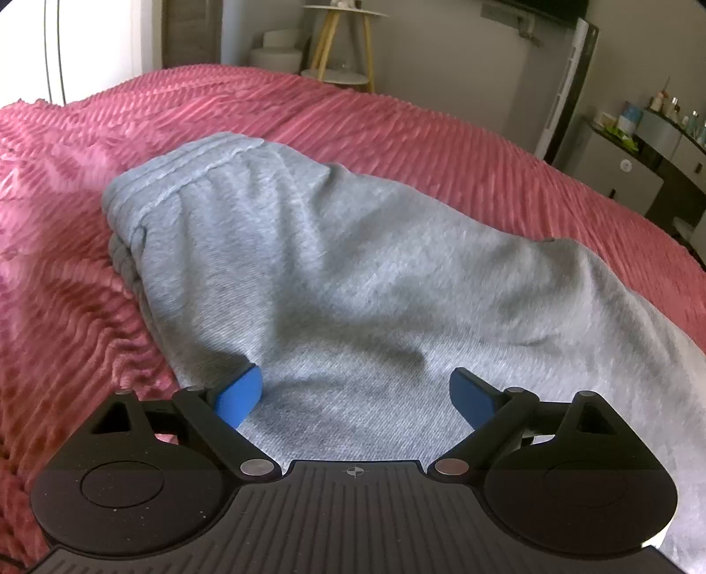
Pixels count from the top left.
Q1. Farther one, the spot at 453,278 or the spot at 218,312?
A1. the spot at 453,278

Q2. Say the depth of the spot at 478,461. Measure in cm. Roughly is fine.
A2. about 6 cm

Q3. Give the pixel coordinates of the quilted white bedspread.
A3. not in frame

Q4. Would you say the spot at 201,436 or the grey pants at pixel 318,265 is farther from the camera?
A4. the grey pants at pixel 318,265

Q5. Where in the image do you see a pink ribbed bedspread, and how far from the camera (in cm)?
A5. 397,128, 42 cm

